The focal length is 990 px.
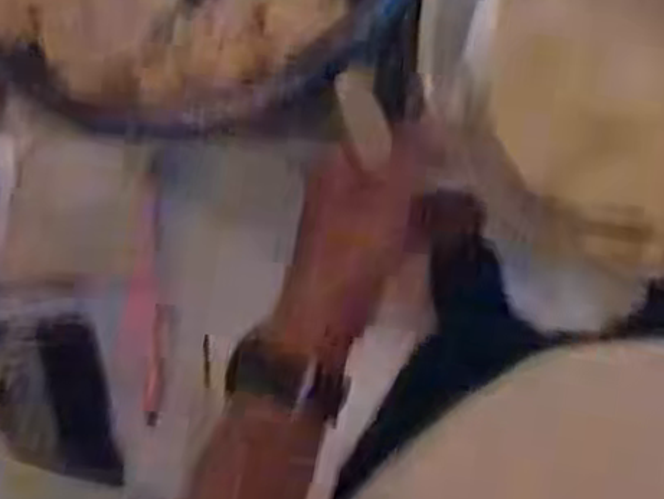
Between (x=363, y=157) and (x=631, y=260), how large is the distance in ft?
0.594

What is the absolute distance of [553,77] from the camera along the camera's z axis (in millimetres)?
621

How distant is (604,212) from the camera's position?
602 mm

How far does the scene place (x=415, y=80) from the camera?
551 millimetres

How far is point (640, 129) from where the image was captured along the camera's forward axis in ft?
1.967

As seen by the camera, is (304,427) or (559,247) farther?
(559,247)

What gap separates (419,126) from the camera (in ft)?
1.817

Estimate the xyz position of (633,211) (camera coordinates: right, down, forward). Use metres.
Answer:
(0.185, -0.023, 0.598)

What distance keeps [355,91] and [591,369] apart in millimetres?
207

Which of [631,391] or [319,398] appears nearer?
[631,391]

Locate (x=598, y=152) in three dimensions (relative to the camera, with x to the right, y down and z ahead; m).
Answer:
(0.168, -0.061, 0.612)

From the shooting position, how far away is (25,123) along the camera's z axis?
0.658 metres

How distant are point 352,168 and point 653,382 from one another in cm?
20.2

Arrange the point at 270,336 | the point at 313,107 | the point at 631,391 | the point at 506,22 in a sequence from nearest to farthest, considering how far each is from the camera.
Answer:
the point at 631,391 → the point at 270,336 → the point at 313,107 → the point at 506,22

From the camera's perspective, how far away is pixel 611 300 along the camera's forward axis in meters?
0.601

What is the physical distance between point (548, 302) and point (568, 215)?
2.16 inches

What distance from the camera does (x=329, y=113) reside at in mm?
559

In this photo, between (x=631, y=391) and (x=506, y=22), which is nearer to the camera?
(x=631, y=391)

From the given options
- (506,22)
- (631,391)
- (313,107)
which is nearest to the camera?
(631,391)

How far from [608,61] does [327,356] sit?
260 millimetres

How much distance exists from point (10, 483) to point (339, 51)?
97.6cm

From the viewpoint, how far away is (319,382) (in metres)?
0.519

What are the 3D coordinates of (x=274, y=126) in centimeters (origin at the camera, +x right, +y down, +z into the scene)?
(-3.3, -7.0, 56.7)
